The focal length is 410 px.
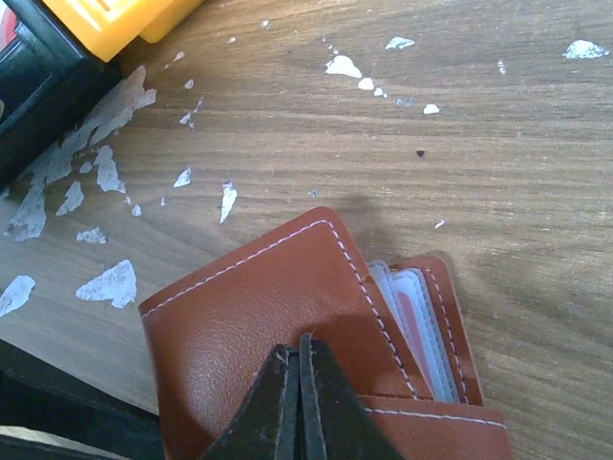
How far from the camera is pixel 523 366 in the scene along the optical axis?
0.306ft

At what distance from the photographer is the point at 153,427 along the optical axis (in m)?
0.11

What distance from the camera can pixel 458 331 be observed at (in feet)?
0.32

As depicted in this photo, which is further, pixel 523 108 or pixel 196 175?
pixel 196 175

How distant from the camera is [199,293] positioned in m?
0.11

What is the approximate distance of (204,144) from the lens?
0.15 m

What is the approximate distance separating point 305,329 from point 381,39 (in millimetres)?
94

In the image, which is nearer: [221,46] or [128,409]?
[128,409]

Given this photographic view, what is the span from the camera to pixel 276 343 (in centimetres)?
10.0

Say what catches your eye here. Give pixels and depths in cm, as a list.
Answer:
- pinkish card [415,326]: 9.8 cm

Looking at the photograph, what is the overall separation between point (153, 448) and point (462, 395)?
0.262ft

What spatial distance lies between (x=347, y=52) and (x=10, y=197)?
0.19 meters

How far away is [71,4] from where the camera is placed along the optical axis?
140 millimetres

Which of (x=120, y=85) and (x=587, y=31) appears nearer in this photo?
(x=587, y=31)

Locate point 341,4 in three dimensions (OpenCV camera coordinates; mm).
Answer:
(12, -79, 143)

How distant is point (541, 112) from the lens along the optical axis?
0.345ft

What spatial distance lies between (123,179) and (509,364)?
0.502ft

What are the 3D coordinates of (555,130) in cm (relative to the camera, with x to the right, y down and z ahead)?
(6.2, -2.5, 10.3)
